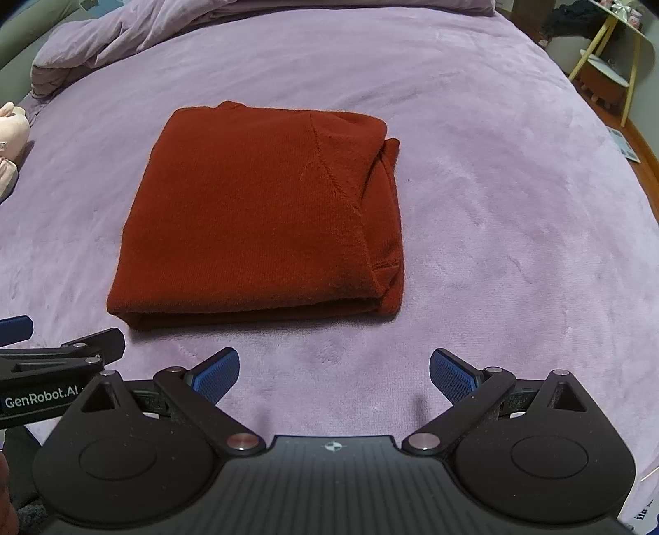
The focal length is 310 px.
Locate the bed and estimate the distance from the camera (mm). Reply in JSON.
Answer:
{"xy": [514, 205], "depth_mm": 248}

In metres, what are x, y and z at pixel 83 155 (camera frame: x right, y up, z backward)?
(-0.433, 0.215, -0.363)

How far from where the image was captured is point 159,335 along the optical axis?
0.709 feet

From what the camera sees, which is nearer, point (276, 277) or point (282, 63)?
point (276, 277)

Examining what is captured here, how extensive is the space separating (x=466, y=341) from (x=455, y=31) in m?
0.643

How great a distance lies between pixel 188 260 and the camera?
0.656ft

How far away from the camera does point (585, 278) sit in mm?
203

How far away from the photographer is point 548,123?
1.010 ft

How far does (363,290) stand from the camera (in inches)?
7.49

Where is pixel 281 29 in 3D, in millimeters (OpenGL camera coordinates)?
(-113, 538, -489)

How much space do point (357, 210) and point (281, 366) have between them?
0.118 m

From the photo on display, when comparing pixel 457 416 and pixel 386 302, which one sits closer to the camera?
pixel 457 416

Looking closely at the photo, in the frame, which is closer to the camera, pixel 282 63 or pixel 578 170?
pixel 578 170

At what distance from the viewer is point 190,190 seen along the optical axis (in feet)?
0.716

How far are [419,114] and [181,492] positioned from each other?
387 mm

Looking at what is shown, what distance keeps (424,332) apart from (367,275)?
0.201 ft

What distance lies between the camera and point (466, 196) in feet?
0.846

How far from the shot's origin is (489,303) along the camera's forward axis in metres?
0.209

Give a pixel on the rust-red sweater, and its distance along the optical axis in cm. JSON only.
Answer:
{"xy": [263, 214], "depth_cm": 20.8}
